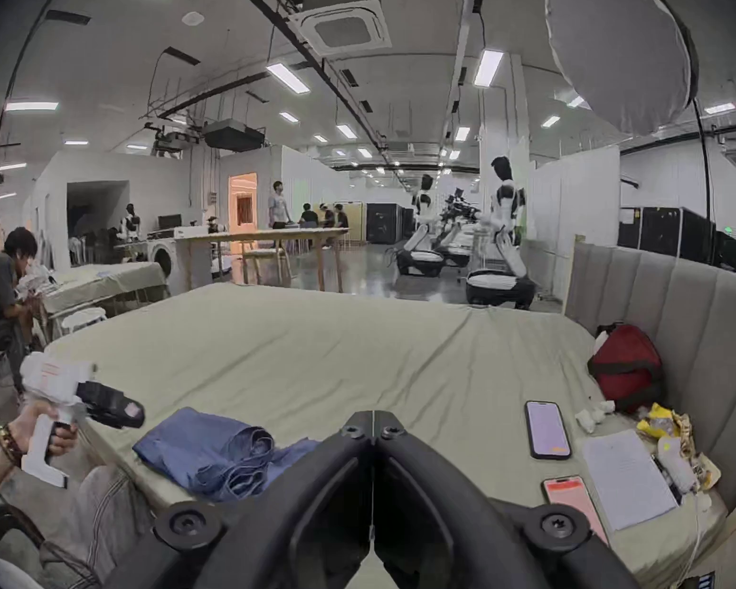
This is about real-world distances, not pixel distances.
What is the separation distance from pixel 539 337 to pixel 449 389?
1.626 ft

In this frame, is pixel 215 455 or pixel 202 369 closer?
pixel 215 455

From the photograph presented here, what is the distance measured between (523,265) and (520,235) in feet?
1.021

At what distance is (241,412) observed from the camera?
46.2cm

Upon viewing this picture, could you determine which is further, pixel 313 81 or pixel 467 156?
pixel 467 156

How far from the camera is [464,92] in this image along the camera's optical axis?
18.204 feet

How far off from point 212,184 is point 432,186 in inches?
266.46

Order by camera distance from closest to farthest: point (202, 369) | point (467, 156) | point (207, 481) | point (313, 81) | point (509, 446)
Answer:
point (207, 481) < point (509, 446) < point (202, 369) < point (313, 81) < point (467, 156)

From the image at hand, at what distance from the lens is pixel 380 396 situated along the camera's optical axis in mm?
542

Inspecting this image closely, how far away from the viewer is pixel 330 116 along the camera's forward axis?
7399 mm

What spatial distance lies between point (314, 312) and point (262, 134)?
7614mm

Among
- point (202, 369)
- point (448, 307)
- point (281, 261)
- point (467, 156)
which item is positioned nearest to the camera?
point (202, 369)

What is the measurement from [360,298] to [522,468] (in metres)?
1.033

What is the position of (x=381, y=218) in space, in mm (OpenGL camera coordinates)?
(415, 2376, -8176)

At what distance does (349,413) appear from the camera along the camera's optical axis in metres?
0.488

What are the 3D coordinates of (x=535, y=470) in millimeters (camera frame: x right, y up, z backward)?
(269, -284, -316)

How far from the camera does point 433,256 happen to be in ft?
12.930

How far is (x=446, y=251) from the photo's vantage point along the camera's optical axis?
186.99 inches

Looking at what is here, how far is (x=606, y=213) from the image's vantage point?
1850 mm

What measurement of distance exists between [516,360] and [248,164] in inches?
330.26

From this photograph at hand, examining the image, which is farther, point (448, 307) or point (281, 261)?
point (281, 261)

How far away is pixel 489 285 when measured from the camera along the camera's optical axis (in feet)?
7.952

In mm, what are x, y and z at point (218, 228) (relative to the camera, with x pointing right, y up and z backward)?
(-2437, 1079, -3896)
